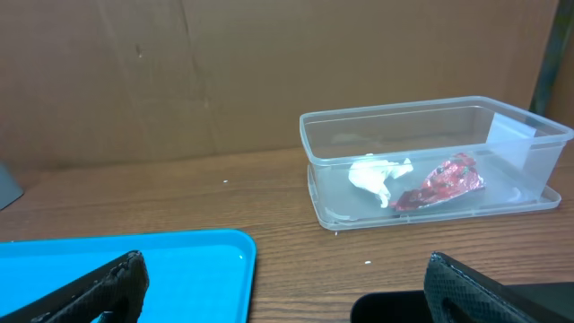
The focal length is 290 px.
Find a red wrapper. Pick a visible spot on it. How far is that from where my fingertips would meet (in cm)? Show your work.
Where the fingertips would meet: pixel (283, 267), depth ~ 9.5 cm
Red wrapper: pixel (453, 179), depth ~ 35.4 cm
Ahead = object depth - fingertip depth = 35.4 - 9.5 = 25.9 cm
Right of the fingertips ~ 20.7 cm
Down from the fingertips ~ -1.1 cm
Straight-line distance = sqrt(ahead**2 + right**2 + down**2) = sqrt(25.9**2 + 20.7**2 + (-1.1)**2) = 33.2 cm
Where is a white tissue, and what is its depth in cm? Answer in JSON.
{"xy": [369, 173], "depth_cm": 34.0}
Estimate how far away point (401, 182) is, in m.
0.351
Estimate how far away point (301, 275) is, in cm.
32.1
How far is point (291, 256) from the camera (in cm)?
35.0
